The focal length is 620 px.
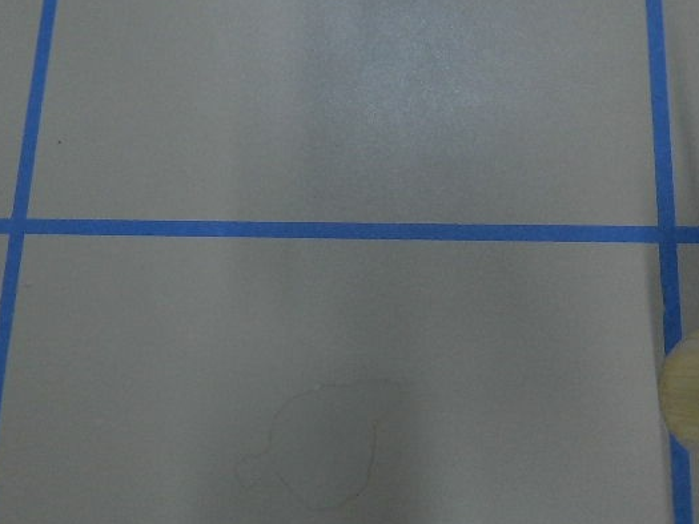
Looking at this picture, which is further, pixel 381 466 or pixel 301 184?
pixel 301 184

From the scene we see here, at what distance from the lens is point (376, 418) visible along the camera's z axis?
357mm

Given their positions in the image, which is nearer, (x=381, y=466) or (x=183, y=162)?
(x=381, y=466)

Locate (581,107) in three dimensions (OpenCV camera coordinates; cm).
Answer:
(14.2, -9.5, 37.5)

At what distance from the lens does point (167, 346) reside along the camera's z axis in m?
0.374

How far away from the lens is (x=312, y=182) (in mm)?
382

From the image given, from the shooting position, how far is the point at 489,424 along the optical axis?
0.351 meters

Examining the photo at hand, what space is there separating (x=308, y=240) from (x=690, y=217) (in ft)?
0.739

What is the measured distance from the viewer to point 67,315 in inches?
15.05

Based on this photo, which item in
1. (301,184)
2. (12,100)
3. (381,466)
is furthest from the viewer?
(12,100)

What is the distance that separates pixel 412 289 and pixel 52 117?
26.2 centimetres

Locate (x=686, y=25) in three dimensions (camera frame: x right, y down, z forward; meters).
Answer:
(0.208, -0.146, 0.377)

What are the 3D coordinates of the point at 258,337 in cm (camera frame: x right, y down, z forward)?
(-5.4, 4.5, 37.0)

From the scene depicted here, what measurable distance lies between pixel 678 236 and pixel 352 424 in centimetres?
21.9

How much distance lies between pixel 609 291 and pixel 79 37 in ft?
1.238

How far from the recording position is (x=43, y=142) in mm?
402

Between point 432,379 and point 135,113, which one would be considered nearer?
point 432,379

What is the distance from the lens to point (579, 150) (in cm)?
37.1

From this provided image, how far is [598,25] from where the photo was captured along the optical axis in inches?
15.05

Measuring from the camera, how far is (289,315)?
37.1 cm

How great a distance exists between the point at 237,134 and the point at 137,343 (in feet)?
0.473

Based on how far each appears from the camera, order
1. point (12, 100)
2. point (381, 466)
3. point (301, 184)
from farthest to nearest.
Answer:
1. point (12, 100)
2. point (301, 184)
3. point (381, 466)

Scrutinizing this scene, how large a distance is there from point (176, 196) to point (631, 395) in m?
0.295
